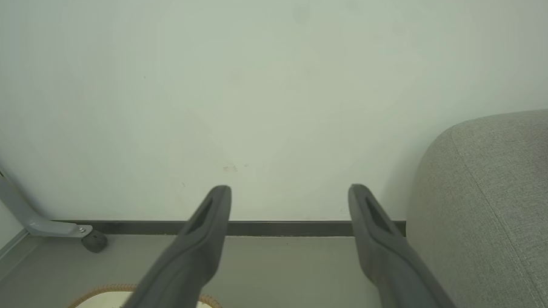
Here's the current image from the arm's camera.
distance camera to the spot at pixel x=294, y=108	56cm.
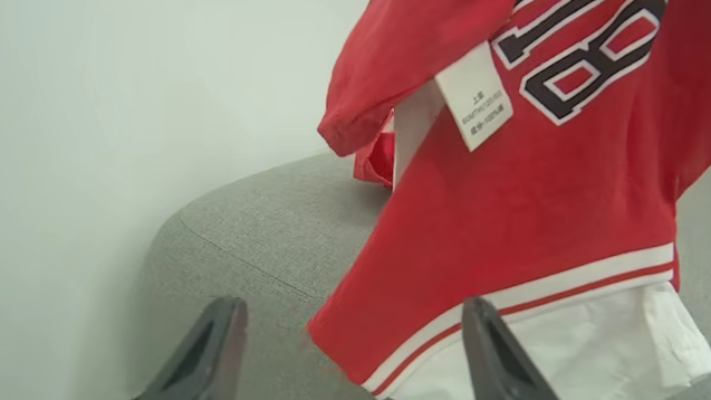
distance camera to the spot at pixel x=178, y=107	59cm.
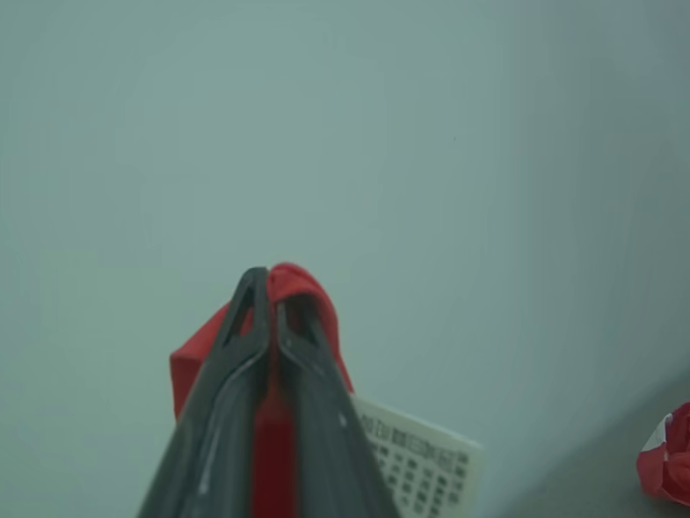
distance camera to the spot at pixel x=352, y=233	58cm.
